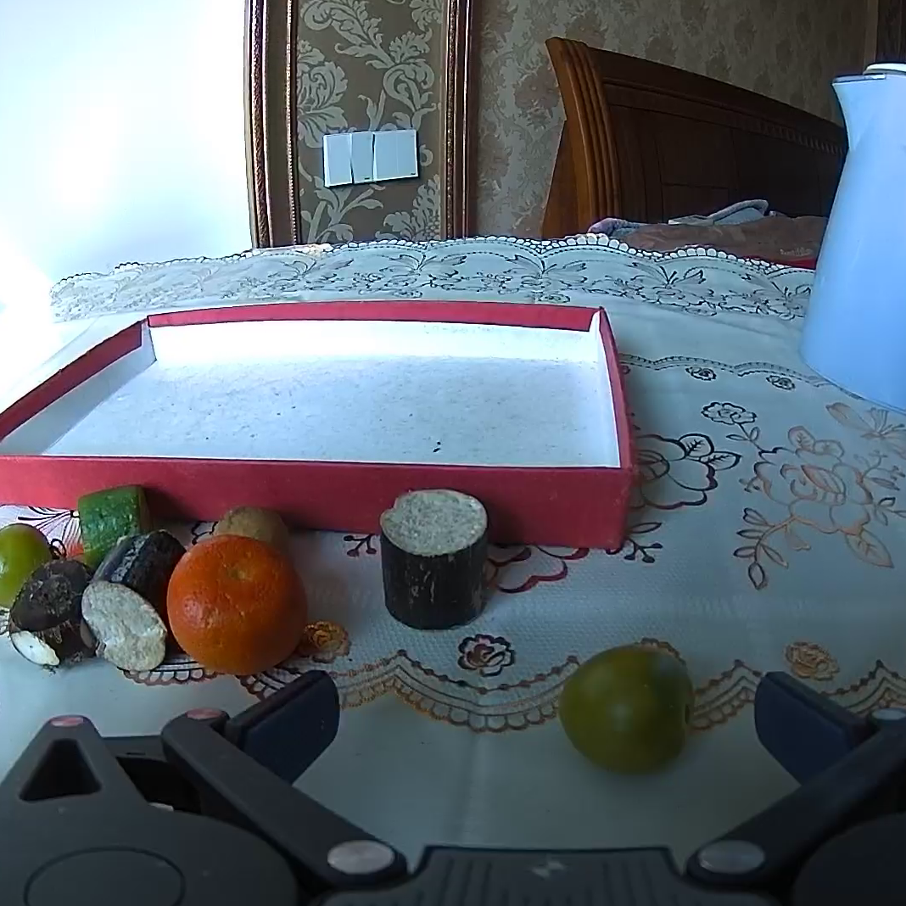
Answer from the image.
(1) What's the green fruit located at (x=629, y=702)'s width in millimeters? No need to be exact. Answer in a sentence.
Solution: It's about 32 mm across.
(2) Tell me which of the red-rimmed white tray located at (x=312, y=411) and the green fruit located at (x=629, y=702) sits nearer to the lens. Answer in a sentence.
Solution: It looks like the green fruit is nearer.
